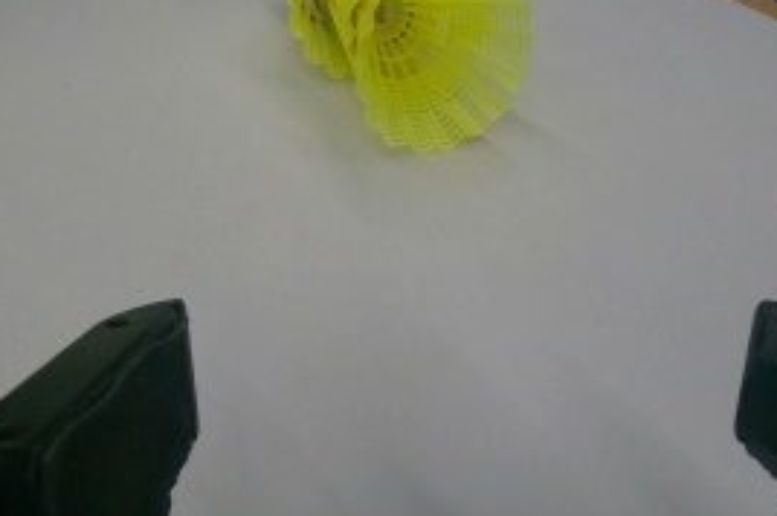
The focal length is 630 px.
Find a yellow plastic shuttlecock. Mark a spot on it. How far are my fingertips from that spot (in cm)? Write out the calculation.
Where the fingertips would meet: pixel (463, 323), depth ≈ 11.2 cm
Yellow plastic shuttlecock: pixel (407, 7), depth ≈ 23.2 cm
Ahead = object depth − fingertip depth = 23.2 − 11.2 = 12.0 cm
Right of the fingertips ≈ -1.1 cm
Down from the fingertips ≈ -11.0 cm
Straight-line distance = √(ahead² + right² + down²) = √(12.0² + (-1.1)² + (-11.0)²) = 16.3 cm
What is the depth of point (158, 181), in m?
0.20
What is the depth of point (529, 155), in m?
0.23
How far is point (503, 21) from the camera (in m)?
0.22
